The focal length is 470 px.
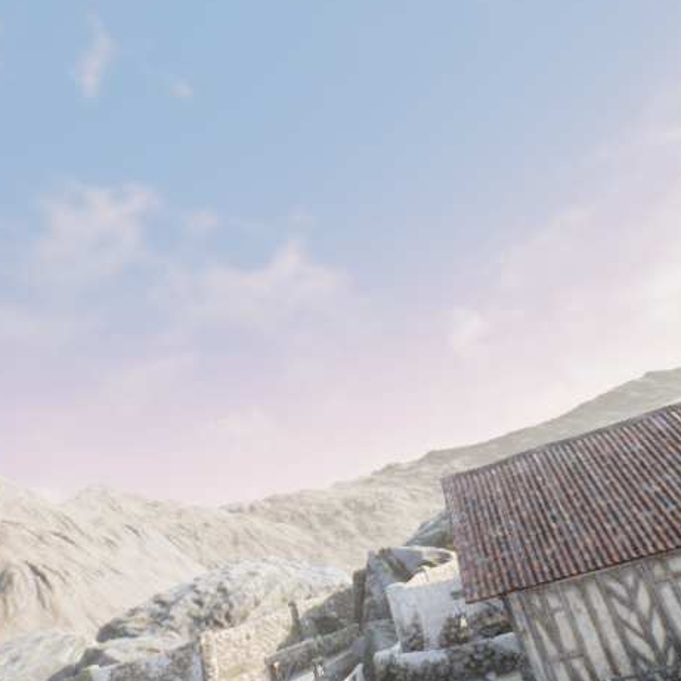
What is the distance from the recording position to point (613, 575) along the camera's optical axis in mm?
9936

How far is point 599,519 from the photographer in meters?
11.0

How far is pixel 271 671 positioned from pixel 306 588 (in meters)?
25.9

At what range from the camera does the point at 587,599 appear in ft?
32.7

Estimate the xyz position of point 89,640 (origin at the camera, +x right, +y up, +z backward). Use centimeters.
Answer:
(-1543, -1870, -2920)

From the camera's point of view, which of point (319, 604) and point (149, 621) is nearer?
point (319, 604)

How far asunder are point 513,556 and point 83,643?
29.8m

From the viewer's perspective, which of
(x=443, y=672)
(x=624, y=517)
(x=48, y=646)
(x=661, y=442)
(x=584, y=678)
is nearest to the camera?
(x=584, y=678)

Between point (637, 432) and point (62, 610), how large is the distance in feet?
194

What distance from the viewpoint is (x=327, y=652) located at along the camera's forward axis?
25.8 m

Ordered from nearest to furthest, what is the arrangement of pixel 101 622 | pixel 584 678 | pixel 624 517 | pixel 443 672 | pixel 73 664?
pixel 584 678, pixel 624 517, pixel 443 672, pixel 73 664, pixel 101 622

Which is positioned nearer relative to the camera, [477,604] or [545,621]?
[545,621]

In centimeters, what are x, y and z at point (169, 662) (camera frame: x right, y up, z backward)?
(-827, -1581, -2280)

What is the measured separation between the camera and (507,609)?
1222 centimetres

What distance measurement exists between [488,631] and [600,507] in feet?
24.7

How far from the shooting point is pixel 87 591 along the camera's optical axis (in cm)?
5571

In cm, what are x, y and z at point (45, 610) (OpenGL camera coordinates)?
(-3060, -2843, -4952)

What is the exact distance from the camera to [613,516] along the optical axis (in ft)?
35.8

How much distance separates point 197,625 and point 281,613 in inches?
281

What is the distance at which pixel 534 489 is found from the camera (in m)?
12.6

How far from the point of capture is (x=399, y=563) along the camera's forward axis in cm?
2741

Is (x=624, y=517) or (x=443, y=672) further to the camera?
(x=443, y=672)

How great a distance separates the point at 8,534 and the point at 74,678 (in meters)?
50.3
